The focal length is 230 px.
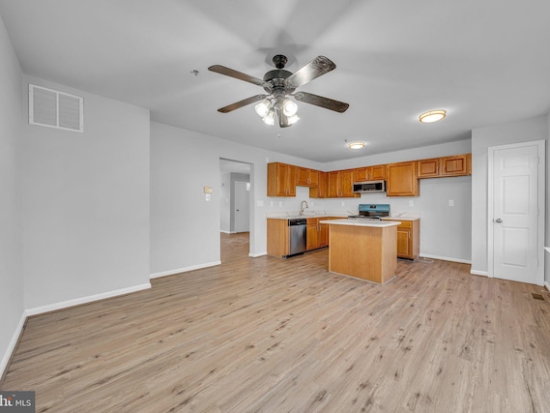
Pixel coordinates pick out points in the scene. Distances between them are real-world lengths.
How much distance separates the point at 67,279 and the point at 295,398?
2905mm

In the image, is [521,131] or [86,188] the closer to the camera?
[86,188]

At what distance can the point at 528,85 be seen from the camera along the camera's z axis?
8.60ft

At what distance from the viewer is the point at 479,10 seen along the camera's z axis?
63.9 inches

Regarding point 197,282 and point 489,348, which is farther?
point 197,282

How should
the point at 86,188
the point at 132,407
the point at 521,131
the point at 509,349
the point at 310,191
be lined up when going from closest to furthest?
1. the point at 132,407
2. the point at 509,349
3. the point at 86,188
4. the point at 521,131
5. the point at 310,191

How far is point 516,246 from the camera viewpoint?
3691mm

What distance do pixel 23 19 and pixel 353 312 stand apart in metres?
3.92

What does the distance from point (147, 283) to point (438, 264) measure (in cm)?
535

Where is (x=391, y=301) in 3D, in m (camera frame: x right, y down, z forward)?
(1.49, 1.20, 2.97)

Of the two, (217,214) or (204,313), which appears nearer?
(204,313)

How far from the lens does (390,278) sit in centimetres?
382

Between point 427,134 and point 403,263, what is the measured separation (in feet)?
8.57

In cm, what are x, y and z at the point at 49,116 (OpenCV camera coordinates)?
(-255, -102, 268)

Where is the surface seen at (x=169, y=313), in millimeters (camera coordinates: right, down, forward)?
(-1191, 1212, 2663)

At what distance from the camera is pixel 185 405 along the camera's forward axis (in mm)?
1445

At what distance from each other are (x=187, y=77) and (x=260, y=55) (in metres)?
0.91

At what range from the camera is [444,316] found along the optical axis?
8.35ft

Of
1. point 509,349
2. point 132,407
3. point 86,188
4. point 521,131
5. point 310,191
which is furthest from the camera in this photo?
point 310,191

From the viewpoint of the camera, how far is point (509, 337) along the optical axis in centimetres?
215

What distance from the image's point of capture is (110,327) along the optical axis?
2.37m

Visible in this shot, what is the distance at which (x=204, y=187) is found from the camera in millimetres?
4565

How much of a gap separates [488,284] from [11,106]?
6186mm
